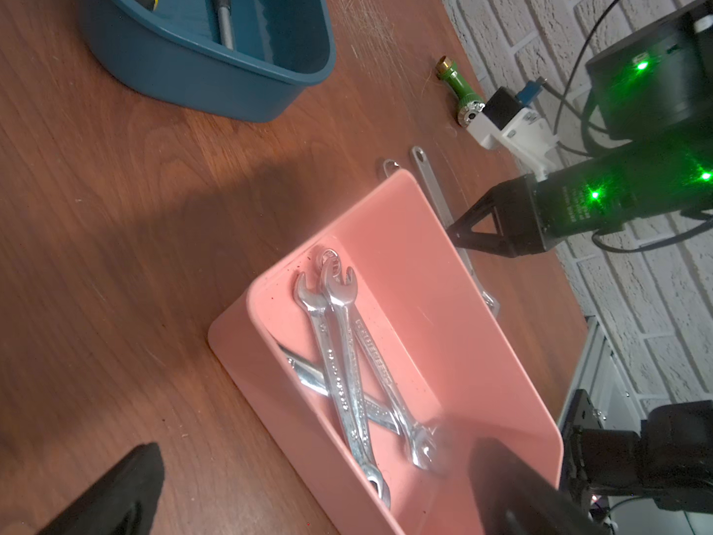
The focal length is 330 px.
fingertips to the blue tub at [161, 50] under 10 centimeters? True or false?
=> false
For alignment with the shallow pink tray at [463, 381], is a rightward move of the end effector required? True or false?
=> true
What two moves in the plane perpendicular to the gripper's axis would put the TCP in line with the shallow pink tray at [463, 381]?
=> Shift 11.8 centimeters right and 12.4 centimeters down.
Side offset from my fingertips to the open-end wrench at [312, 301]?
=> For the open-end wrench at [312, 301]: 0.7 centimeters left.
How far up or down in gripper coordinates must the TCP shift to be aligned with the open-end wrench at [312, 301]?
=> The gripper should go 4.9 centimeters down.
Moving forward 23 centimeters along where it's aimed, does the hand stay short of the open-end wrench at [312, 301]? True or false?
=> false
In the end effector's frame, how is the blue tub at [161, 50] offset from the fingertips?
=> It's 8.8 centimeters left, 10.1 centimeters up and 14.7 centimeters forward in the gripper's frame.
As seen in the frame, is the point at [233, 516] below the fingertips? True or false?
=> True.
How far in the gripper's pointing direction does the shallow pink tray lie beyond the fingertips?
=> Something like 14.1 centimeters.
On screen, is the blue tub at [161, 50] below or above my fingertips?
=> The blue tub at [161, 50] appears above the fingertips in the image.
